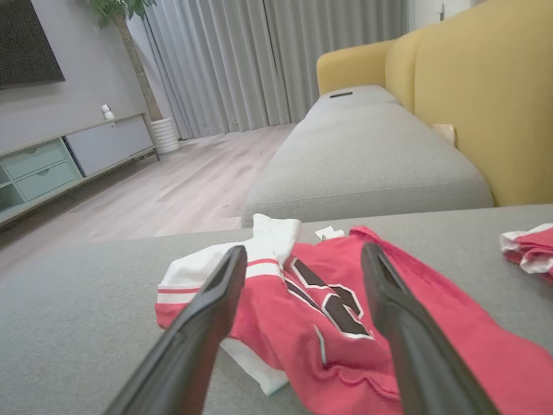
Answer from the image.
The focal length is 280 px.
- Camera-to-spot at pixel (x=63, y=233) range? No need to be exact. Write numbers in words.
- One hundred seventy-five centimetres
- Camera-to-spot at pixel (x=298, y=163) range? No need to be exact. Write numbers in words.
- Seventy-six centimetres
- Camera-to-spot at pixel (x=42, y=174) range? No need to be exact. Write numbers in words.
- Two hundred centimetres
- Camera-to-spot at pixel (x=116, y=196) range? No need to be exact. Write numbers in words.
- Two hundred twenty-two centimetres
